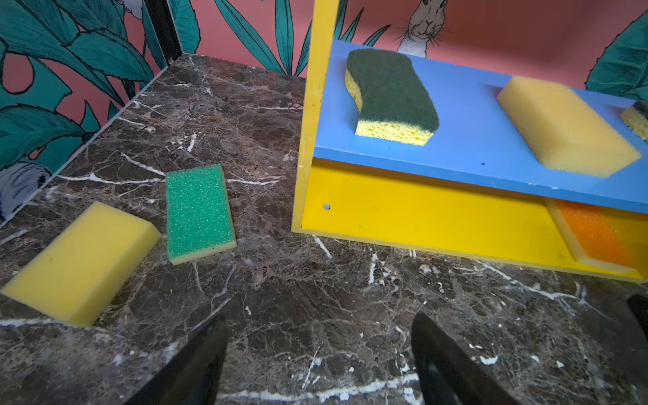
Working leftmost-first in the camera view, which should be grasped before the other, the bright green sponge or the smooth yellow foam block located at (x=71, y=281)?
The smooth yellow foam block.

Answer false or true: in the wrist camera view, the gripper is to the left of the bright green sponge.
False.

